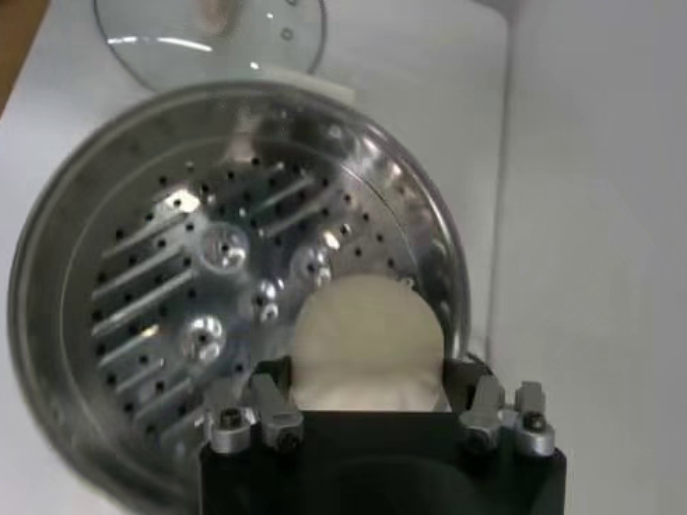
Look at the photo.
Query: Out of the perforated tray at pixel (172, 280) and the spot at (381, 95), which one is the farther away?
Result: The spot at (381, 95)
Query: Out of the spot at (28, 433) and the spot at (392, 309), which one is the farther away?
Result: The spot at (28, 433)
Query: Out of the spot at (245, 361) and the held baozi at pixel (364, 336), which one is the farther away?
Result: The spot at (245, 361)
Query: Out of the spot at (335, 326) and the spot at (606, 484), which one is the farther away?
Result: The spot at (606, 484)
